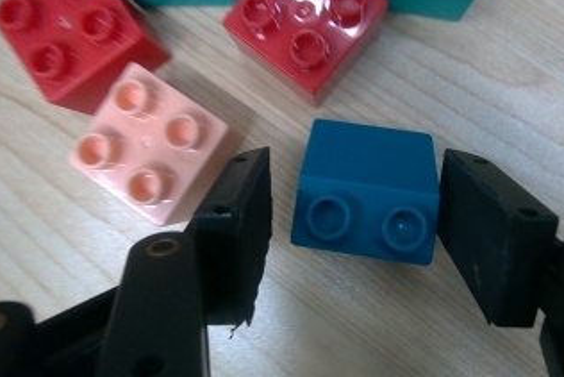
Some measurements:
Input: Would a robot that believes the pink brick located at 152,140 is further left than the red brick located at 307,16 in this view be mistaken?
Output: no
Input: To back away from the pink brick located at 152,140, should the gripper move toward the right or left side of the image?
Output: right
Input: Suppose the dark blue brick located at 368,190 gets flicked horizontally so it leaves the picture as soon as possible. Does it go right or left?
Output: right
